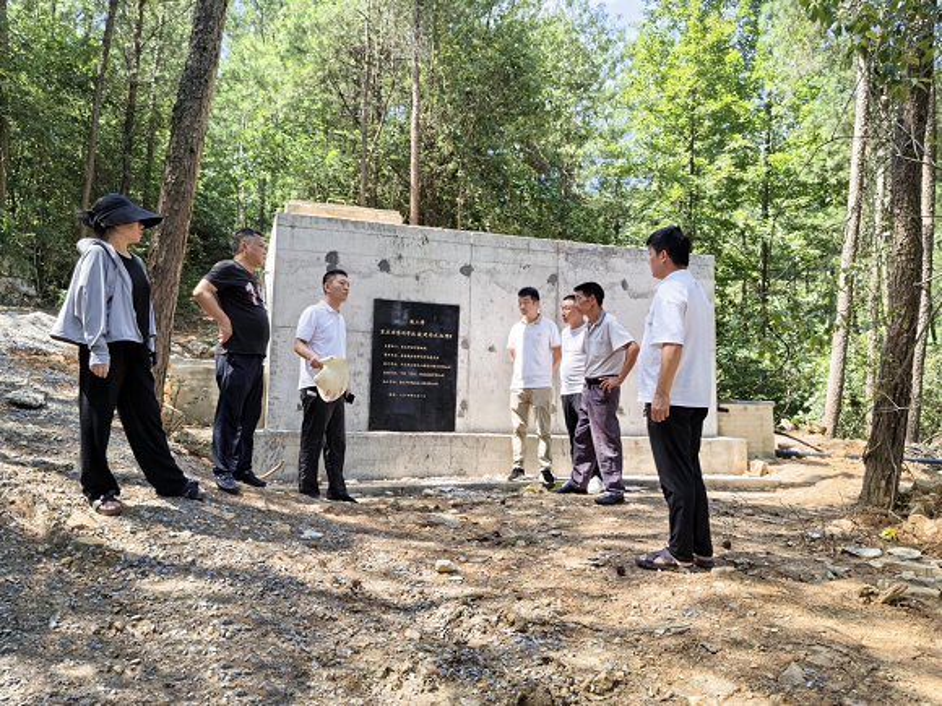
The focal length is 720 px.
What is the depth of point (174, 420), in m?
7.609
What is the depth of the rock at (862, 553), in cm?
471.9
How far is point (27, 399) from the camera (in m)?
5.877
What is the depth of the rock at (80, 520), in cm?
365.2
